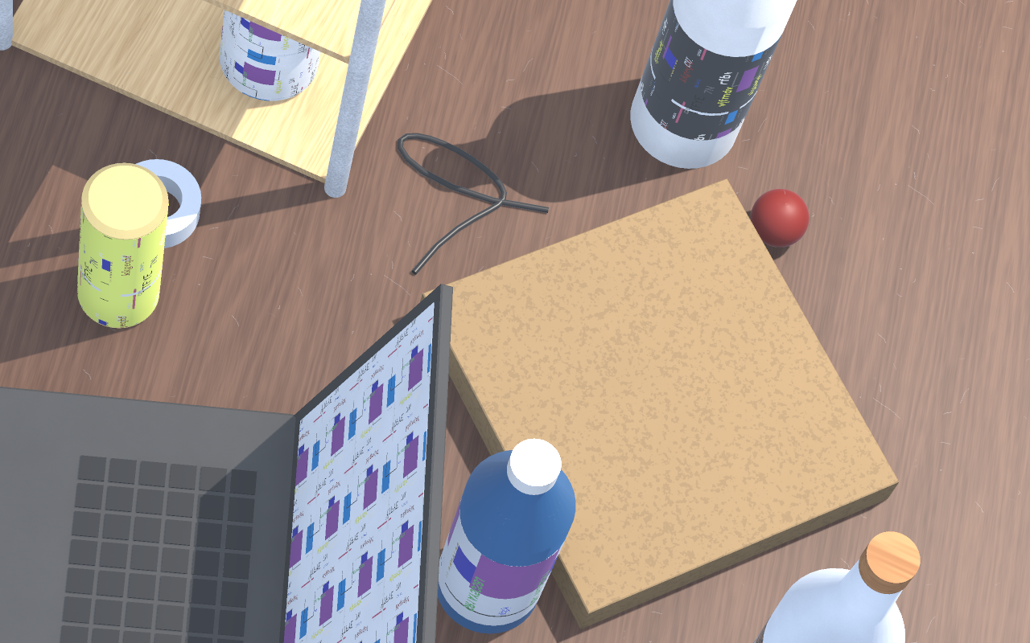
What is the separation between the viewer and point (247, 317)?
197.3cm

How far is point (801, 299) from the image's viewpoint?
2.041 meters

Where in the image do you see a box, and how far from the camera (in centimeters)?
[664, 397], 195.9 centimeters

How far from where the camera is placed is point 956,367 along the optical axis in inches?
80.15

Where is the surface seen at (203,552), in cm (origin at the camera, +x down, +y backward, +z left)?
(14.4, -188.3, 19.5)

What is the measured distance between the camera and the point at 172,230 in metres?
1.971

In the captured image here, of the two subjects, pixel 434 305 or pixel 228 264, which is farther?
pixel 228 264

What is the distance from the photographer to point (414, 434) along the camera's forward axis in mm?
1745

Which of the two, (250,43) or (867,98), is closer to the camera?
(250,43)

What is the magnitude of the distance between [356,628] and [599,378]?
0.943ft

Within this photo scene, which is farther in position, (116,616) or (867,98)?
(867,98)

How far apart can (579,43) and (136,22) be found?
0.307 m

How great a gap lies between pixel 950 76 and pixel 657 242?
0.910 feet

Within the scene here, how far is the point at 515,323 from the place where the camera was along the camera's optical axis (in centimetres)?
196.6

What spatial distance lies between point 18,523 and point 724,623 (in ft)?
1.481

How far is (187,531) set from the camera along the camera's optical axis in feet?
6.192

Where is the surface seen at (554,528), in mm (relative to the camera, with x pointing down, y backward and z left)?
(122, -1779, -23)

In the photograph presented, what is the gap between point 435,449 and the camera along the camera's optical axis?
171.6 centimetres
